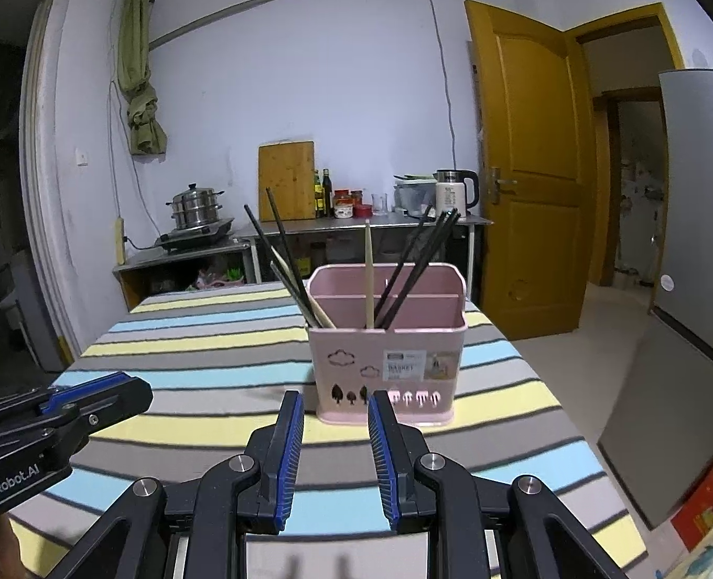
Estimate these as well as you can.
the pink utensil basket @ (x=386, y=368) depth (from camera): 28 centimeters
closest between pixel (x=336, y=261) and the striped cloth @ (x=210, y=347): The striped cloth @ (x=210, y=347)
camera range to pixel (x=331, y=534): 19 centimeters
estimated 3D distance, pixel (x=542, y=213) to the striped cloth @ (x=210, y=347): 169 centimeters
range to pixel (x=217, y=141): 157 centimeters
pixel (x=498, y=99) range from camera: 129 centimeters
